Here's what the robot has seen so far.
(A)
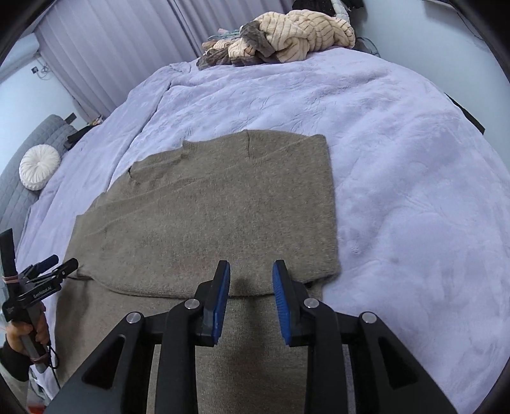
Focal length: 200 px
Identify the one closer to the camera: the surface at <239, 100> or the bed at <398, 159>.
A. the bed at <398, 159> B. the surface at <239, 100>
A

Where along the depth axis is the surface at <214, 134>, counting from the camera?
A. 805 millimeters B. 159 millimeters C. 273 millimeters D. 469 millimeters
C

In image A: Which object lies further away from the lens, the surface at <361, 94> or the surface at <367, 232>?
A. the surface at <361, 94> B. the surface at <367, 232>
A

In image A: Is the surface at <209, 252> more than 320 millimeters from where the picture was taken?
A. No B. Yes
A

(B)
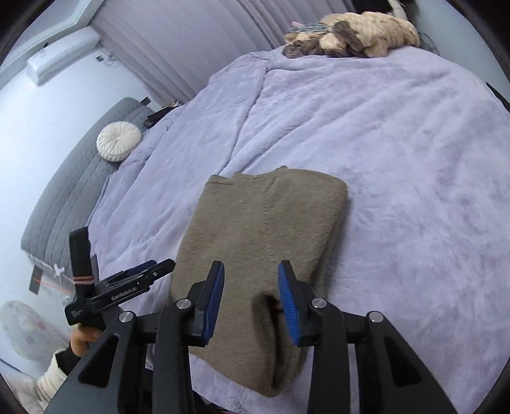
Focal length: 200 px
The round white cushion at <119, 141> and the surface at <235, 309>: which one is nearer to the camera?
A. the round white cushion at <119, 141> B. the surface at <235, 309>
B

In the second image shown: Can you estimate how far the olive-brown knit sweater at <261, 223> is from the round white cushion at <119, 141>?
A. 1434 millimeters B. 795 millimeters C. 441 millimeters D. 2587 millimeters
A

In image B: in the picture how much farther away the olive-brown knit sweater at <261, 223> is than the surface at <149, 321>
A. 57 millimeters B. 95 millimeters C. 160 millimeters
C

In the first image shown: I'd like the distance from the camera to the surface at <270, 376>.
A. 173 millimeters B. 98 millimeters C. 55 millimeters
B

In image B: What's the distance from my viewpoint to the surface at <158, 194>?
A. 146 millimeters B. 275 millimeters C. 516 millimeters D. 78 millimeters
C

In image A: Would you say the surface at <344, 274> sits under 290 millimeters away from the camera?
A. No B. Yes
B

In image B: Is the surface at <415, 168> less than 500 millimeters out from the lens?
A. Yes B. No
A

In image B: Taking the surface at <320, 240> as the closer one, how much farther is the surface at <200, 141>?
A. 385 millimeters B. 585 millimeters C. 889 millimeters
A

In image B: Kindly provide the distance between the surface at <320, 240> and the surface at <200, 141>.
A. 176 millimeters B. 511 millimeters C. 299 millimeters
B

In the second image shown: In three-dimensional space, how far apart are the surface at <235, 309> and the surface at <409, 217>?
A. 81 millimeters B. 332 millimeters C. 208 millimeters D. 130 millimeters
C

